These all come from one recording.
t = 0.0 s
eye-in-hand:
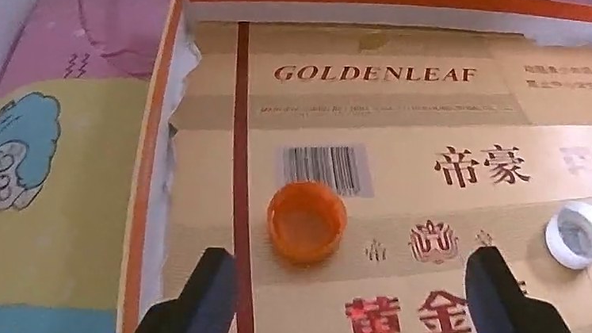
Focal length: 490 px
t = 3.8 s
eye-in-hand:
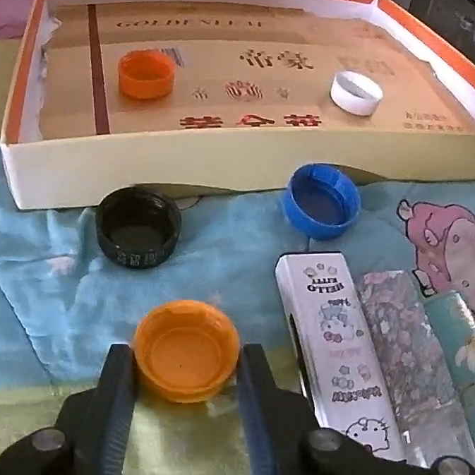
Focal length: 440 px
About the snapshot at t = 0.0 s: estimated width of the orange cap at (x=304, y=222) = 3.1 cm
